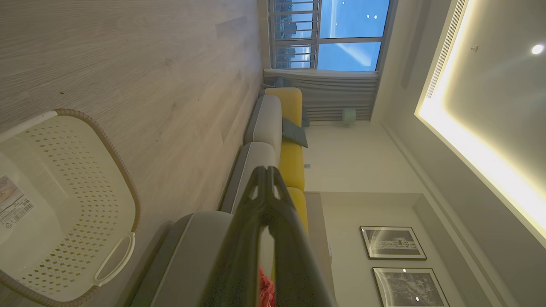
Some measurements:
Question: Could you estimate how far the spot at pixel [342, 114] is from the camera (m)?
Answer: I'd estimate 4.19 m.

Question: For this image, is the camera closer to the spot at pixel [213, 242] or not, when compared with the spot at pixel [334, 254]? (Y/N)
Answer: Y

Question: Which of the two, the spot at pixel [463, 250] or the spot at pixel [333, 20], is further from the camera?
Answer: That would be the spot at pixel [333, 20].

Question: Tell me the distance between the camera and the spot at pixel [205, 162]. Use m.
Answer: Close to 1.25 m.

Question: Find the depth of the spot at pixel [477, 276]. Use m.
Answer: It's roughly 2.01 m from the lens.

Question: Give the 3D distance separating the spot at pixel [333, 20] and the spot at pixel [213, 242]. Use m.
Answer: They're about 4.33 m apart.

